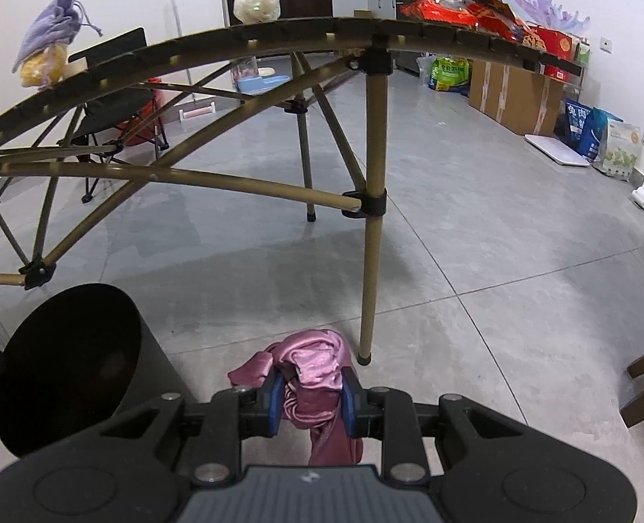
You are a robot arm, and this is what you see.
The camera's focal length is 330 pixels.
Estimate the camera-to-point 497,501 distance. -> 40 millimetres.
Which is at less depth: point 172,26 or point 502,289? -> Point 502,289.
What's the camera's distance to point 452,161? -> 1122 millimetres.
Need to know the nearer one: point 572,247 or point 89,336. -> Point 89,336.
